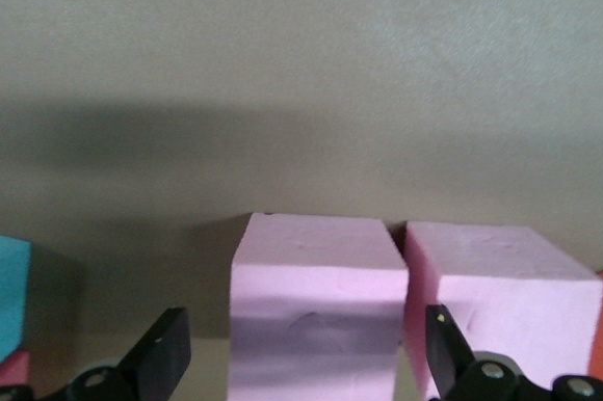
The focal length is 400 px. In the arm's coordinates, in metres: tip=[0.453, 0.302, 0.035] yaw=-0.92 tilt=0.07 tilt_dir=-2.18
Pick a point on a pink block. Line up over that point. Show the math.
Pink block: pixel (319, 282)
Going straight down, the gripper lands at: (308, 311)
Offset right in the image: about 0.005 m
Offset up in the image: about 0.023 m
Image right, in the arm's axes = (cos(yaw), sin(yaw)) = (cos(-0.92), sin(-0.92)) = (0.606, -0.796)
Image up, in the arm's axes = (-sin(yaw), cos(yaw)) = (0.796, 0.606)
Move = offset right * image right + offset up * image up = 0.005 * (0.606, -0.796) + 0.023 * (0.796, 0.606) = (0.021, 0.010) m
Goal = tip + move = (0.453, 0.302) + (0.021, 0.010) = (0.474, 0.312) m
Length of the move = sqrt(0.021^2 + 0.010^2) = 0.023 m
Lined up already (within 0.02 m)? 0.023 >= 0.02, so no
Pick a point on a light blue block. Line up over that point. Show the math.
Light blue block: pixel (15, 250)
Going straight down, the gripper lands at: (308, 311)
Offset right in the image: about -0.137 m
Offset up in the image: about 0.018 m
Image right, in the arm's axes = (cos(yaw), sin(yaw)) = (cos(-0.92), sin(-0.92)) = (0.606, -0.796)
Image up, in the arm's axes = (-sin(yaw), cos(yaw)) = (0.796, 0.606)
Move = offset right * image right + offset up * image up = -0.137 * (0.606, -0.796) + 0.018 * (0.796, 0.606) = (-0.069, 0.120) m
Goal = tip + move = (0.453, 0.302) + (-0.069, 0.120) = (0.384, 0.422) m
Length of the move = sqrt((-0.069)^2 + 0.120^2) = 0.138 m
Lined up already (within 0.02 m)? 0.138 >= 0.02, so no
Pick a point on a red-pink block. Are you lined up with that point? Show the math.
Red-pink block: pixel (19, 368)
Going straight down, the gripper lands at: (308, 311)
Offset right in the image: about -0.150 m
Offset up in the image: about -0.048 m
Image right, in the arm's axes = (cos(yaw), sin(yaw)) = (cos(-0.92), sin(-0.92)) = (0.606, -0.796)
Image up, in the arm's axes = (-sin(yaw), cos(yaw)) = (0.796, 0.606)
Move = offset right * image right + offset up * image up = -0.150 * (0.606, -0.796) + (-0.048) * (0.796, 0.606) = (-0.129, 0.090) m
Goal = tip + move = (0.453, 0.302) + (-0.129, 0.090) = (0.324, 0.392) m
Length of the move = sqrt((-0.129)^2 + 0.090^2) = 0.157 m
Lined up (within 0.02 m)? 0.157 >= 0.02, so no
